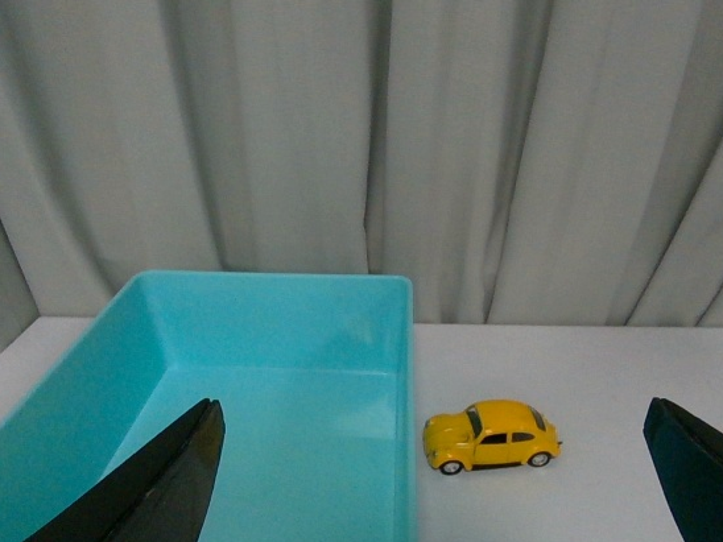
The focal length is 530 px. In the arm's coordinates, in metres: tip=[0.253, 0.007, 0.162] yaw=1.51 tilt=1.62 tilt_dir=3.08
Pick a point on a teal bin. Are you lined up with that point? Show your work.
Teal bin: at (116, 404)
Spot straight below the gripper: below the picture
Offset right in the picture ≈ -0.211 m
Offset up in the picture ≈ 0.248 m
Picture right, in the arm's axes = (cos(yaw), sin(yaw)) = (cos(1.51), sin(1.51)) = (0.061, 0.998)
Picture up, in the arm's axes = (-sin(yaw), cos(yaw)) = (-0.998, 0.061)
Move = offset right × picture right + offset up × picture up = -0.211 × (0.061, 0.998) + 0.248 × (-0.998, 0.061) = (-0.260, -0.195) m
New position = tip + move = (0.253, 0.007) + (-0.260, -0.195) = (-0.007, -0.188) m
Distance to move = √((-0.260)² + (-0.195)²) = 0.325 m
Lined up (within 0.02 m)? 0.325 ≥ 0.02, so no
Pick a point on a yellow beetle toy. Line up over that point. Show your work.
Yellow beetle toy: at (490, 435)
Spot straight below the gripper: below the picture
Offset right in the picture ≈ 0.078 m
Offset up in the picture ≈ 0.213 m
Picture right, in the arm's axes = (cos(yaw), sin(yaw)) = (cos(1.51), sin(1.51)) = (0.061, 0.998)
Picture up, in the arm's axes = (-sin(yaw), cos(yaw)) = (-0.998, 0.061)
Move = offset right × picture right + offset up × picture up = 0.078 × (0.061, 0.998) + 0.213 × (-0.998, 0.061) = (-0.208, 0.091) m
New position = tip + move = (0.253, 0.007) + (-0.208, 0.091) = (0.045, 0.098) m
Distance to move = √((-0.208)² + 0.091²) = 0.227 m
Lined up before the move (within 0.02 m)? 0.227 ≥ 0.02, so no
